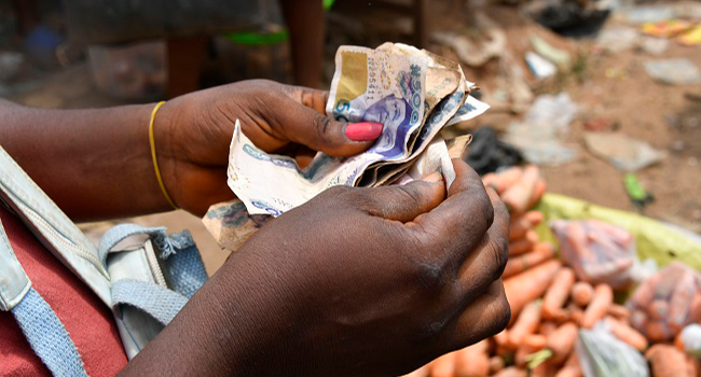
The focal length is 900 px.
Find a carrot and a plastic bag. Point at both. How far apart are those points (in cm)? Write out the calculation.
Carrot: pixel (528, 285), depth ≈ 135.2 cm
Plastic bag: pixel (596, 250), depth ≈ 134.2 cm
Offset across the image ≈ 11.4 cm
Depth offset = 135.2 − 134.2 = 1.0 cm
Straight-line distance = √(offset across the image² + depth offset²) = √(11.4² + 1.0²) = 11.4 cm
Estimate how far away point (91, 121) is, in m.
0.93
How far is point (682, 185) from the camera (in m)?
1.91
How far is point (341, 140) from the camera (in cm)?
88.7
